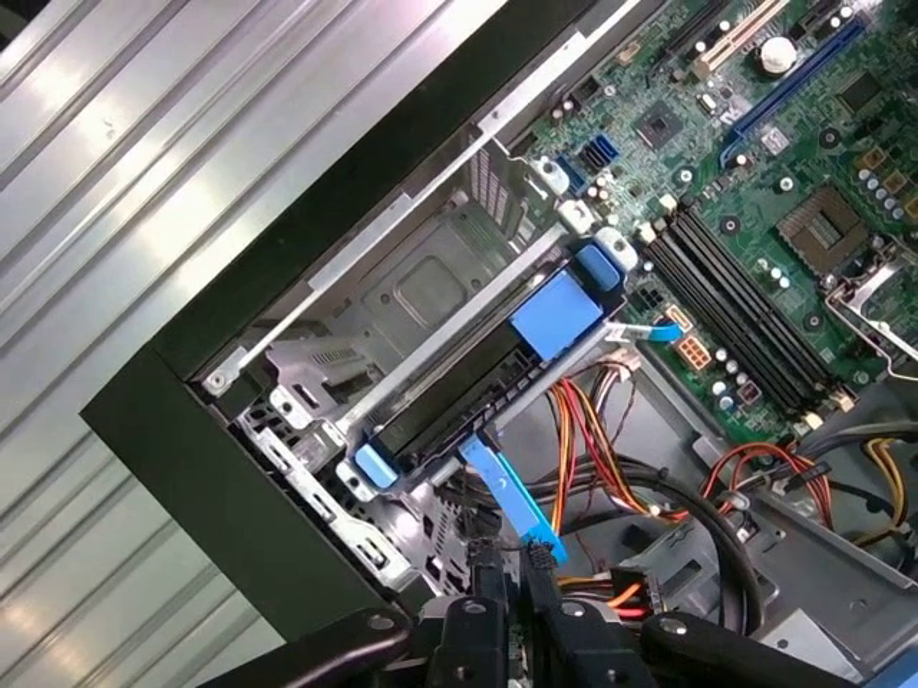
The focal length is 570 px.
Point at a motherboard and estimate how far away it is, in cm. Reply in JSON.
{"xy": [743, 139], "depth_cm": 33.1}
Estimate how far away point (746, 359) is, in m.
0.332
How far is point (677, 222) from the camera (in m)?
0.329
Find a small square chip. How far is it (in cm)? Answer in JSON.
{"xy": [657, 128], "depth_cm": 33.2}
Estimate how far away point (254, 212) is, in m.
0.362
